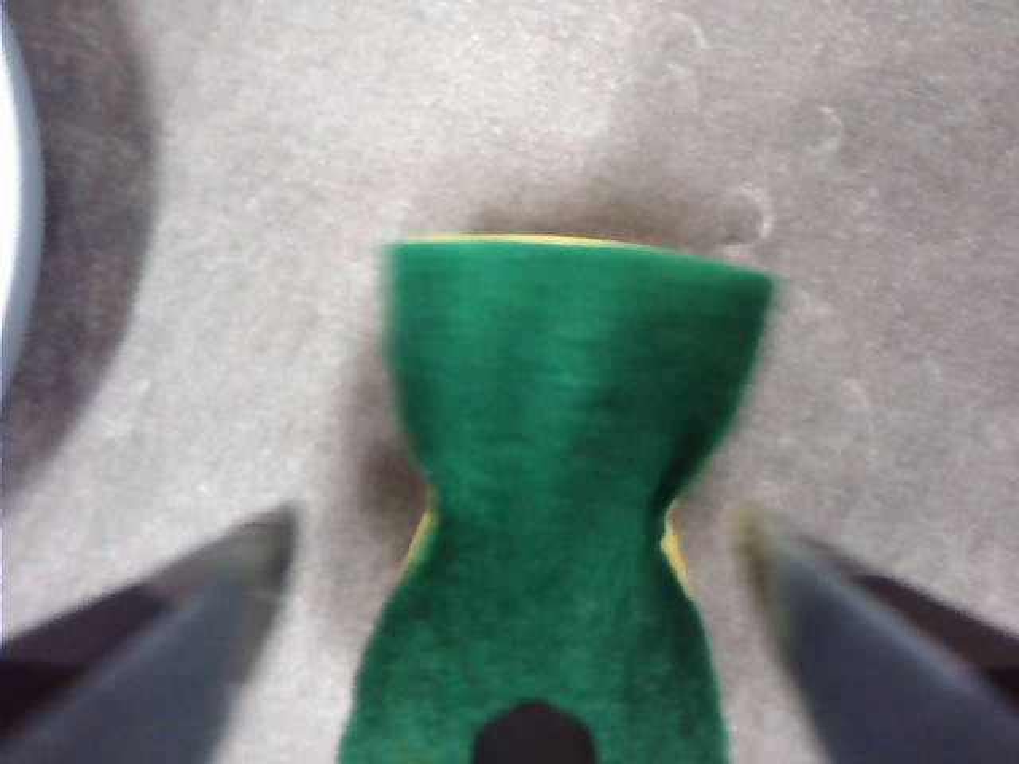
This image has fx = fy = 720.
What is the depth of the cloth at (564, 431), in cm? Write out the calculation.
Real span ≈ 7.6 cm
Edges: (538, 702), (583, 241)
Span in pixels = √((583 - 538)² + (702 - 241)²) = 463 px
Distance from the camera = focal length × real span / span in pixels = 720 × 7.6 / 463 = 11.8 cm
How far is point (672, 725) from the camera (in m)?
0.119
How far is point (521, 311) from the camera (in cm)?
11.6
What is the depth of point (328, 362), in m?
0.155
